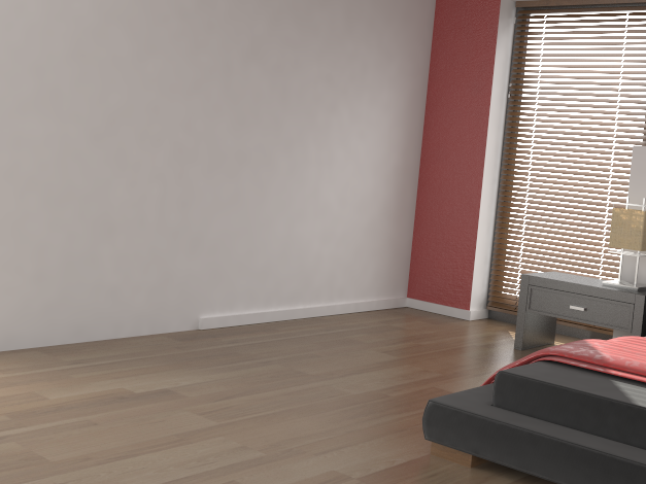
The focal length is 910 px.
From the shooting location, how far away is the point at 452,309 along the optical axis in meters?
6.05

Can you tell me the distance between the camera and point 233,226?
16.3 ft

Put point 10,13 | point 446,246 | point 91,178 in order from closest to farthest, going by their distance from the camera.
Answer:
1. point 10,13
2. point 91,178
3. point 446,246

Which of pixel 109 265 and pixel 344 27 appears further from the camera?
pixel 344 27

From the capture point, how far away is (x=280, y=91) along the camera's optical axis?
5.09m

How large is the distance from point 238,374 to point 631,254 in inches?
88.3

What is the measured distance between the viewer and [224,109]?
479cm

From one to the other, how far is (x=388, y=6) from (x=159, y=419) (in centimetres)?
341

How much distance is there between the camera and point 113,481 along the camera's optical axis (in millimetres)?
2648

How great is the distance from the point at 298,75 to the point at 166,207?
1178mm

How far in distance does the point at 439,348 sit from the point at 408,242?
4.53ft

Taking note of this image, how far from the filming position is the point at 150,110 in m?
4.42

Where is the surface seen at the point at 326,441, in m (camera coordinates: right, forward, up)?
(0.01, 3.20, -0.69)

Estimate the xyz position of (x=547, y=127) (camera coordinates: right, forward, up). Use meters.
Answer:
(1.43, 5.80, 0.73)

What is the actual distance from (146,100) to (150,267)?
83 centimetres

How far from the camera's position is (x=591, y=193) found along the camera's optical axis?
561cm

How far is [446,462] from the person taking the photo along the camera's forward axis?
3.11m

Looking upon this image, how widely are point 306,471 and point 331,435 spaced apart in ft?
1.30

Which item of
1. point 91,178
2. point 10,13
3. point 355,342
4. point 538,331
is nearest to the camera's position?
point 10,13

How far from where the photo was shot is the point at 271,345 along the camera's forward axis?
4652 mm

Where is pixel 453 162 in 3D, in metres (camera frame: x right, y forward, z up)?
(0.87, 6.05, 0.53)

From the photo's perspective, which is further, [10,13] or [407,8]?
[407,8]

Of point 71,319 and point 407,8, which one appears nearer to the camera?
point 71,319
